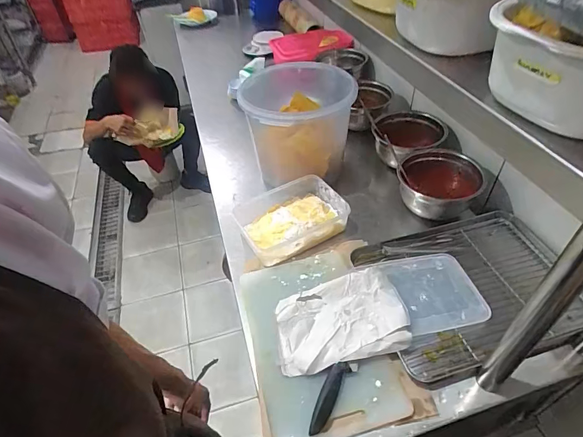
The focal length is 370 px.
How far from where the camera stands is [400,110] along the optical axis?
1.08 meters

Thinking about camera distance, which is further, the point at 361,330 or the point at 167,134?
the point at 167,134

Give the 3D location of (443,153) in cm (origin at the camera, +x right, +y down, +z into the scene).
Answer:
(37.3, -16.1, 91.6)

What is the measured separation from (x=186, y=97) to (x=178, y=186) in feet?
1.75

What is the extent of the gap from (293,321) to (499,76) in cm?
50.9

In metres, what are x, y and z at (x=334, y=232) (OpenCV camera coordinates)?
(0.099, 0.033, 0.867)

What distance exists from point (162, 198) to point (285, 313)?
6.005ft

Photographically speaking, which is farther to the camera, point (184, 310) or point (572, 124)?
point (184, 310)

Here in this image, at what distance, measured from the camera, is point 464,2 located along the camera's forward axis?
463 mm

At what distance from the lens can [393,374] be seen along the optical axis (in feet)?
2.09

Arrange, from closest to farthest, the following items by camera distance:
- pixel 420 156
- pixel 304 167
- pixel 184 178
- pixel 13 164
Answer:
pixel 13 164 < pixel 420 156 < pixel 304 167 < pixel 184 178

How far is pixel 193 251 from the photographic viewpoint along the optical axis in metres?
2.02

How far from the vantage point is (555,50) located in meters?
0.32

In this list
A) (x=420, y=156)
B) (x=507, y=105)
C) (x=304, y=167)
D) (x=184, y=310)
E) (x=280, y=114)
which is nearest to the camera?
(x=507, y=105)

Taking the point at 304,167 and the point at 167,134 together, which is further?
the point at 167,134

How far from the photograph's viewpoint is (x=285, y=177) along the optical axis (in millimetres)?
1084

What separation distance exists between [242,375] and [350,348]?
1.01m

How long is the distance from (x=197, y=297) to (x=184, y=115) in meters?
1.08

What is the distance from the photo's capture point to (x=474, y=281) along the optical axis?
756mm

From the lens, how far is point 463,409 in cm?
59.2

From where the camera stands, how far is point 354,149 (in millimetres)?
1269

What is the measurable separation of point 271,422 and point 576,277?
18.41 inches

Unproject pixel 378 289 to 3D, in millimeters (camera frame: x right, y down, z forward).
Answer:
(167, 137, 714)
